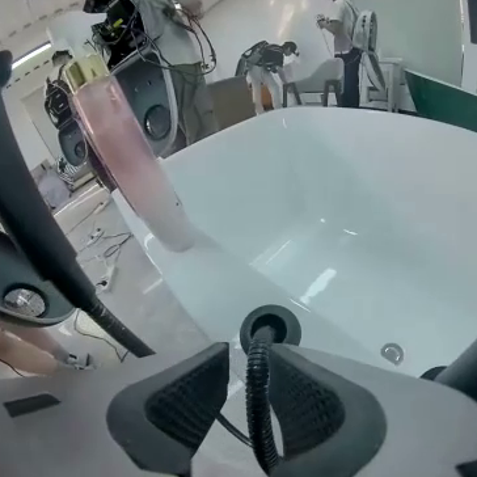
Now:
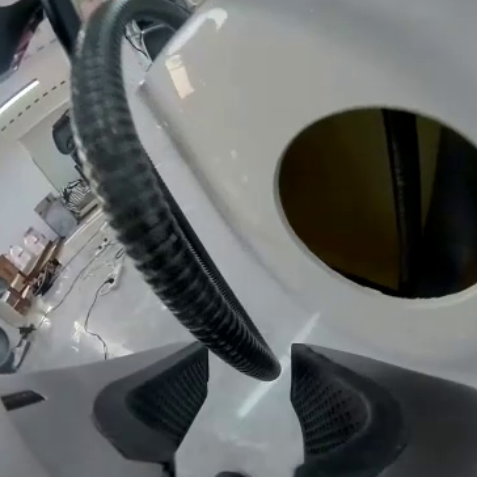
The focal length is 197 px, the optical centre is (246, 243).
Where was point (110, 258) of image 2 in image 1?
[101, 253]
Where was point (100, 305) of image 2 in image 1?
hidden
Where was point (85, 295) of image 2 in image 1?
hidden
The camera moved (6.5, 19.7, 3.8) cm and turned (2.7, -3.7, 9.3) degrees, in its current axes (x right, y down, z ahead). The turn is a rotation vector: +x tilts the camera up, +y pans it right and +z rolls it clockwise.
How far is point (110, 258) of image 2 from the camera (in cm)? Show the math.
In image 1: (101, 253)
Lens distortion: too large to triangulate
Estimated depth ≈ 135.6 cm
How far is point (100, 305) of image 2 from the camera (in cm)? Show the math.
In image 1: hidden, so can't triangulate
Estimated depth ≈ 99.4 cm
